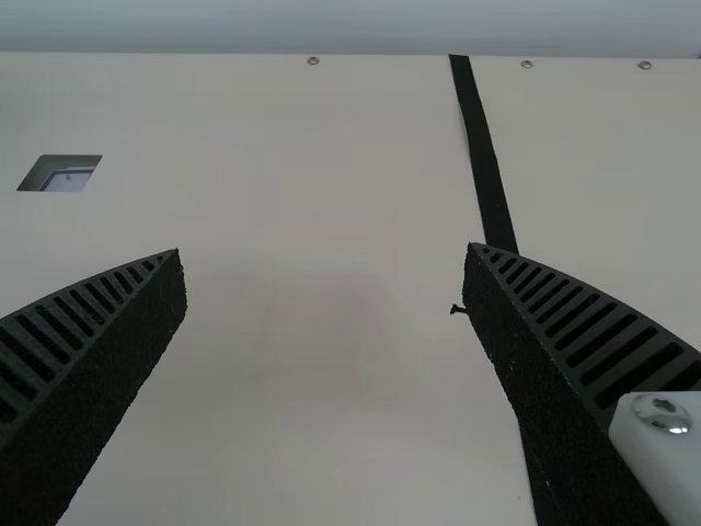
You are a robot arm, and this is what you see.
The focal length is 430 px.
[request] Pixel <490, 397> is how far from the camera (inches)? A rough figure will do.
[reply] 11 in.
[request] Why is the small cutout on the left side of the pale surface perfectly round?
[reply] It isn't round; it's four-sided.
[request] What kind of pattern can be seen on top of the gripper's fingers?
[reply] A row of parallel slots
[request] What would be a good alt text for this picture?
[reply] Two dark gripper fingers reach over a plain pale surface with a black strip running along it.
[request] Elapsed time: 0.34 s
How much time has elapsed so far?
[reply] The elapsed time is 0.34 s.
